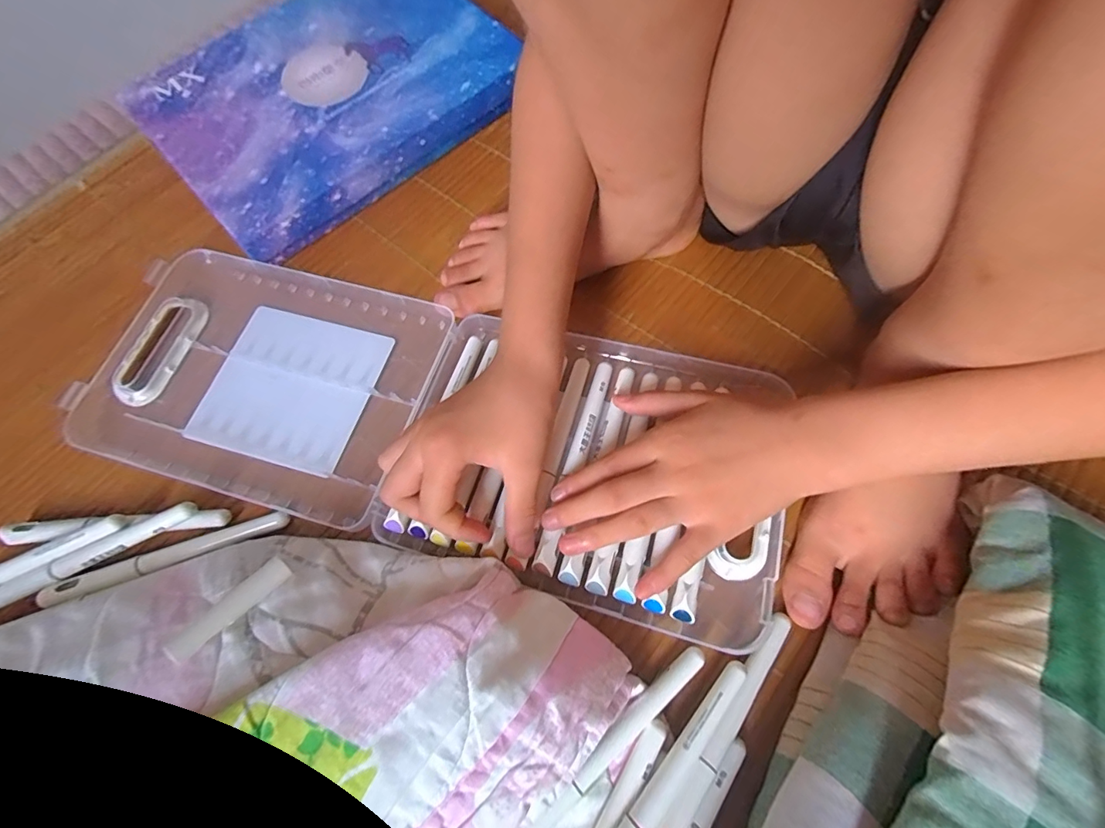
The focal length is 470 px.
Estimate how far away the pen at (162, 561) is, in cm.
27.2
